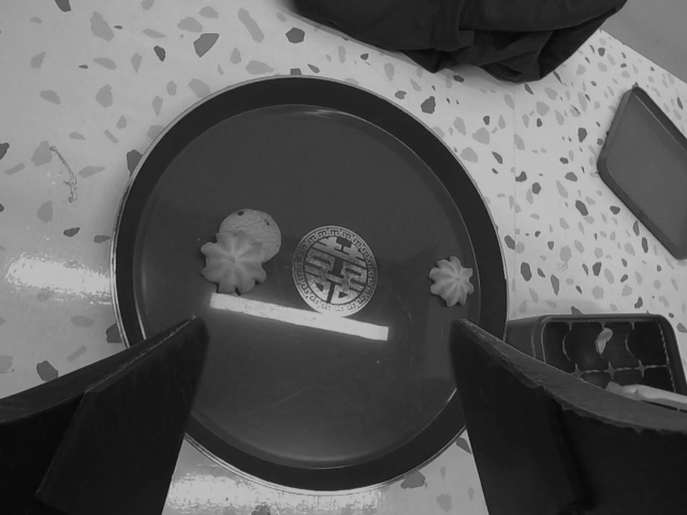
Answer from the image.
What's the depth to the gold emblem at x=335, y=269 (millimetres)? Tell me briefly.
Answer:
321mm from the camera.
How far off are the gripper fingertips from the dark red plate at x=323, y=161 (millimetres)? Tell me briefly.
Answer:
Close to 219mm.
